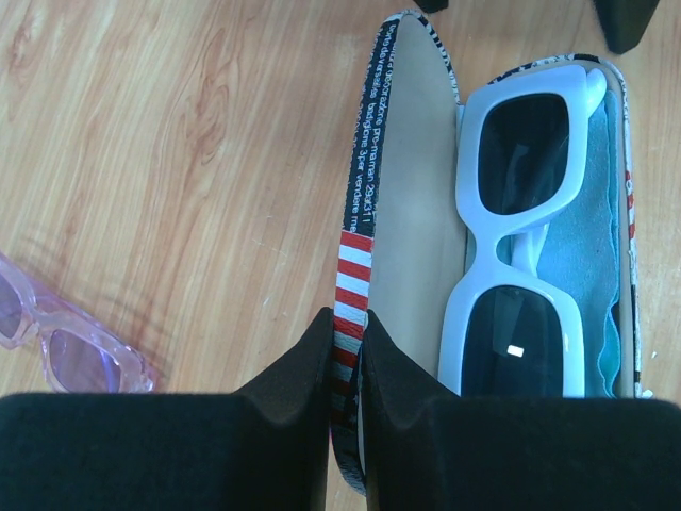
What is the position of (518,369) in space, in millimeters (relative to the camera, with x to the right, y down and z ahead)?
(55, 35, 140)

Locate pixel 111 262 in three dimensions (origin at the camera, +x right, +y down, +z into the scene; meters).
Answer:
(-0.130, 0.004, 0.262)

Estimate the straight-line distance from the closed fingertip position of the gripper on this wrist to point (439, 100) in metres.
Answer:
0.09

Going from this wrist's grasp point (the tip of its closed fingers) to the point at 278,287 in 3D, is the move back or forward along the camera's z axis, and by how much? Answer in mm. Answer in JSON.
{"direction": "forward", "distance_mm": 71}

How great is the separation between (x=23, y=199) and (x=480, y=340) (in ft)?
0.99

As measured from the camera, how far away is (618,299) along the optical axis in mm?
135

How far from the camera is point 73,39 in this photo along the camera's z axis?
0.31 metres

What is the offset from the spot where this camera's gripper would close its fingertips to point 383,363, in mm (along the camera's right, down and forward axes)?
(7, 3, -53)

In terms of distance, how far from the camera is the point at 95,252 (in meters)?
0.27

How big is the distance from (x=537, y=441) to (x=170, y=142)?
26.8 cm

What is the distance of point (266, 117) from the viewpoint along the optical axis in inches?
9.54

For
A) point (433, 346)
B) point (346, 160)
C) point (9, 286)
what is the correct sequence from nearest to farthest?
point (433, 346) < point (346, 160) < point (9, 286)

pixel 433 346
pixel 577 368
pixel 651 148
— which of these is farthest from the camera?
pixel 651 148

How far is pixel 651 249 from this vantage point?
0.17m

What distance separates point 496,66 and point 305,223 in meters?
0.11

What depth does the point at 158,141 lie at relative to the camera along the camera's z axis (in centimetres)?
26.7

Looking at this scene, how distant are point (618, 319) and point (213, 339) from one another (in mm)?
174

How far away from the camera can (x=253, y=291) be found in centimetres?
22.5

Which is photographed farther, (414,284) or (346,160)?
(346,160)

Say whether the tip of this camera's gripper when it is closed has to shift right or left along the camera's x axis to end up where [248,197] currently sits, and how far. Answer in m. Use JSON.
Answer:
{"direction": "left", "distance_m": 0.049}

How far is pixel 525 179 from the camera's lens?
0.16m

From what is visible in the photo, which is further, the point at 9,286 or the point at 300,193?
the point at 9,286

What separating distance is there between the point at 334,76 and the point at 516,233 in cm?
13.1

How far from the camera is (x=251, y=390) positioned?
0.08 m

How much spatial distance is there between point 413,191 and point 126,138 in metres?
0.20

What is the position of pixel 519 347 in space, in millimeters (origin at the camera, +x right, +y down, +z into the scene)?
(55, 28, 141)

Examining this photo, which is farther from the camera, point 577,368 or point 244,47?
point 244,47
